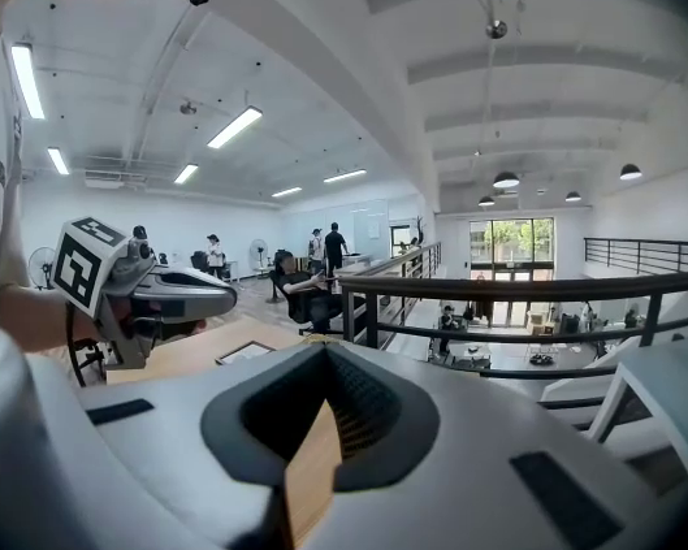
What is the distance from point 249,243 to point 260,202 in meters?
1.672

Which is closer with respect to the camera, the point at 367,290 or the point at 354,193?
the point at 367,290

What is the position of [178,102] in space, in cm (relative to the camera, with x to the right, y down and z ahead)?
(-279.4, -289.0, 189.9)

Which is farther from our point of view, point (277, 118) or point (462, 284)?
point (277, 118)

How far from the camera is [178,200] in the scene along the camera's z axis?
4.759 meters

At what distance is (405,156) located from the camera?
2098 mm

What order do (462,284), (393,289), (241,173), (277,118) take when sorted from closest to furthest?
1. (462,284)
2. (393,289)
3. (277,118)
4. (241,173)

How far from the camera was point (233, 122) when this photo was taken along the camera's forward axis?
191.0cm

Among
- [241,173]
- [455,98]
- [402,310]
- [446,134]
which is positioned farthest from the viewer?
[241,173]

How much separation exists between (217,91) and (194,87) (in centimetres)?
39.7

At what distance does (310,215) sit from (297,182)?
56.01 inches

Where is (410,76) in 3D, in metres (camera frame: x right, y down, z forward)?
(1.158, -3.132, 2.173)

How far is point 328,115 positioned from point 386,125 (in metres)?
2.832

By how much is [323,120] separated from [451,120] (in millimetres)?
2848

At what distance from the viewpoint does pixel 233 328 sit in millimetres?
1030

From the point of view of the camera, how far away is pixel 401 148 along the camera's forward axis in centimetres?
188.7

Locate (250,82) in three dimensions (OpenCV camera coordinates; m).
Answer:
(-1.426, -2.989, 2.012)

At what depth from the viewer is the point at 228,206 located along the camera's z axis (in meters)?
6.110

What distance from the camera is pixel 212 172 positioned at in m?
5.118

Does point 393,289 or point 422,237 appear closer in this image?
point 393,289

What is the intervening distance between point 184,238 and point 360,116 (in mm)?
6540

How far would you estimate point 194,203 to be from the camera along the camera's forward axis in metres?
5.175

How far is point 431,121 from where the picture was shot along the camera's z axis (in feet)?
11.348
